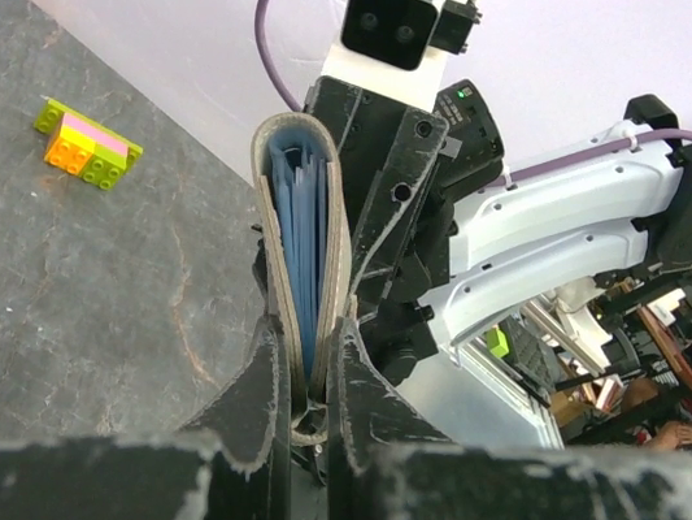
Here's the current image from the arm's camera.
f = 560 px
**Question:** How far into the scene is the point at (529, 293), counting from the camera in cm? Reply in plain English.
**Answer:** From the viewpoint of this photo, the point at (529, 293) is 49 centimeters away.

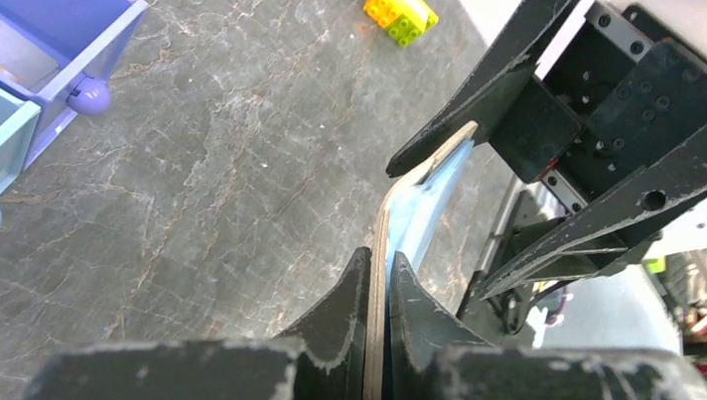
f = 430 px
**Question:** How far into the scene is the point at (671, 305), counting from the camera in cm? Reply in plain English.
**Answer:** From the viewpoint of this photo, the point at (671, 305) is 86 centimeters away.

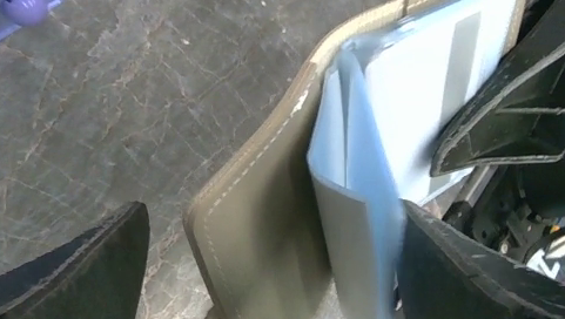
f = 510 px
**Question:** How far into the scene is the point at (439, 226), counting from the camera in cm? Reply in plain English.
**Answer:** From the viewpoint of this photo, the point at (439, 226) is 12 centimeters away.

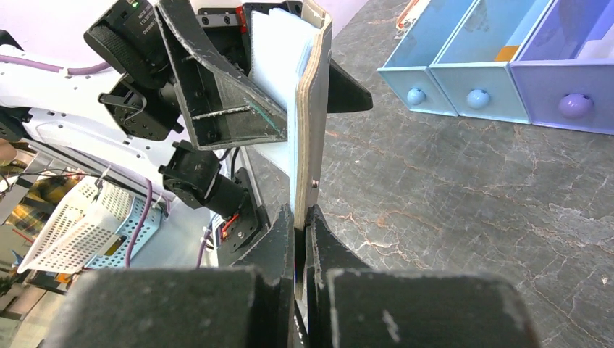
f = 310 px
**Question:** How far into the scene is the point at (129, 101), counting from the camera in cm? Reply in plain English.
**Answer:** From the viewpoint of this photo, the point at (129, 101) is 33 centimeters away.

